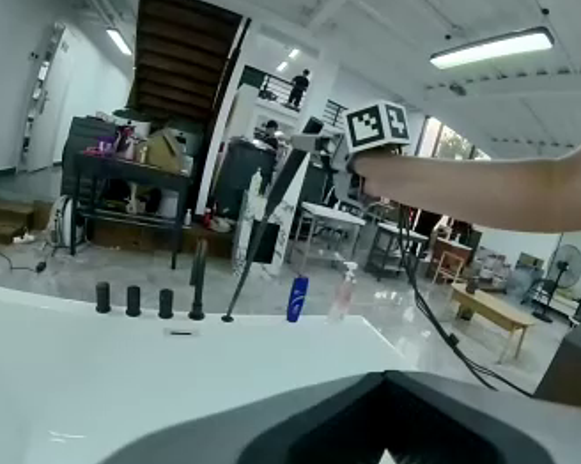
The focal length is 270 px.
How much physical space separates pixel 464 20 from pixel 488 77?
97.7cm

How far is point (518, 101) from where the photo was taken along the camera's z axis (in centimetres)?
241.8

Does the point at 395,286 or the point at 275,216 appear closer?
the point at 275,216

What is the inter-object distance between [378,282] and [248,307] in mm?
1930

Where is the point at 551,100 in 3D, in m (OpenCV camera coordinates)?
(2.869, -1.645, 1.963)

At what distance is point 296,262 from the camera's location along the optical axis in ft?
11.66

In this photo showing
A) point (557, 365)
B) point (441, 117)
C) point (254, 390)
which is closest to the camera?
point (254, 390)

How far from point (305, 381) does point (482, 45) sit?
2568mm

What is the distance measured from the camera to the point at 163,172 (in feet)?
7.76

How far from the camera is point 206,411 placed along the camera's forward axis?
22.38 inches

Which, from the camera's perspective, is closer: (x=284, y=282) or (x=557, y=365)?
(x=557, y=365)

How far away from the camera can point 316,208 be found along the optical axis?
3336 millimetres

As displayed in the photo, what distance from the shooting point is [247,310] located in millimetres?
2198

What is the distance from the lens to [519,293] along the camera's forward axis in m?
3.93

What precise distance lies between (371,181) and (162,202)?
3106 millimetres

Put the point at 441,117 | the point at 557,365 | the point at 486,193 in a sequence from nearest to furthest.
1. the point at 486,193
2. the point at 557,365
3. the point at 441,117

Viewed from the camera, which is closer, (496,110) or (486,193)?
(486,193)

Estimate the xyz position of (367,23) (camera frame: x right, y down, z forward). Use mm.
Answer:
(690, -2300, 2453)

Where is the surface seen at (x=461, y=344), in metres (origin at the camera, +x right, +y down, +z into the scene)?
(1.645, 1.148, 2.158)

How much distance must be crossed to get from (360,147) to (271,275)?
8.803ft

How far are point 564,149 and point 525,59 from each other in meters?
2.33

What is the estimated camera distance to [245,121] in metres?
4.19

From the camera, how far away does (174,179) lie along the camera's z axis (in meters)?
2.39
